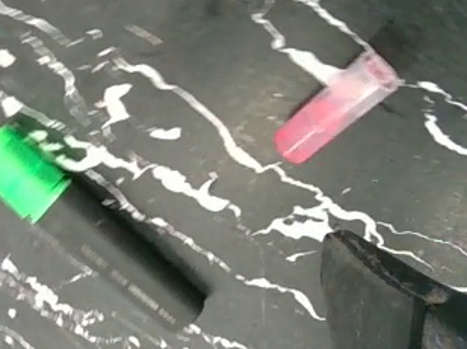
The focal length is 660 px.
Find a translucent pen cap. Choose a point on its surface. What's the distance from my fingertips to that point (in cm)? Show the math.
Where the fingertips would meet: pixel (132, 246), depth ≈ 14.9 cm
Translucent pen cap: pixel (364, 85), depth ≈ 17.3 cm
Forward = object depth - fingertip depth = 17.3 - 14.9 = 2.4 cm
Right of the fingertips ≈ 6.0 cm
Down from the fingertips ≈ -4.0 cm
Straight-line distance = sqrt(forward^2 + right^2 + down^2) = sqrt(2.4^2 + 6.0^2 + (-4.0)^2) = 7.6 cm
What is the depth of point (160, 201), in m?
0.25
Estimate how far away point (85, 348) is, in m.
0.33
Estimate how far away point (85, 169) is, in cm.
25.6
